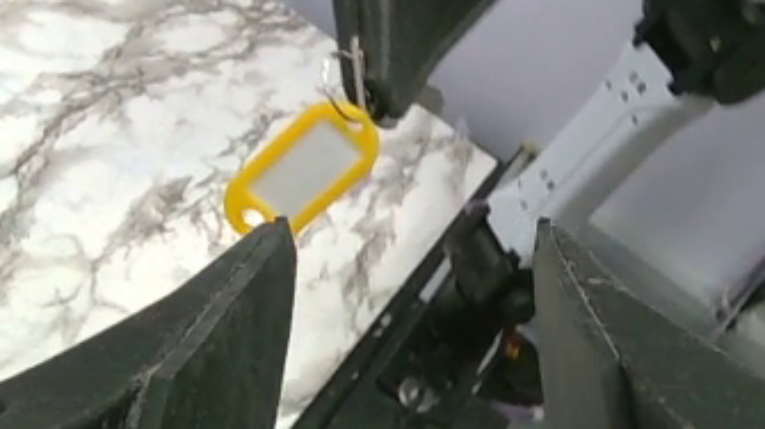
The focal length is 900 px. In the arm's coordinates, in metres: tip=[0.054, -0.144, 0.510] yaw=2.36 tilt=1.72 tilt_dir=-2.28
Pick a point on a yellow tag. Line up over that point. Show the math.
Yellow tag: pixel (325, 151)
Going straight down, the gripper lands: below the picture
Error right in the picture ≈ -0.007 m
Error up in the picture ≈ 0.069 m
Picture right, in the arm's axes = (cos(yaw), sin(yaw)) = (cos(2.36), sin(2.36)) = (-0.710, 0.704)
Picture up, in the arm's axes = (-sin(yaw), cos(yaw)) = (-0.704, -0.710)
Move = error right * picture right + error up * picture up = -0.007 * (-0.710, 0.704) + 0.069 * (-0.704, -0.710) = (-0.044, -0.054) m
New position = tip + move = (0.054, -0.144) + (-0.044, -0.054) = (0.010, -0.198) m
Distance to move = sqrt((-0.044)^2 + (-0.054)^2) = 0.070 m
Lined up already (within 0.02 m)? 0.070 >= 0.02, so no
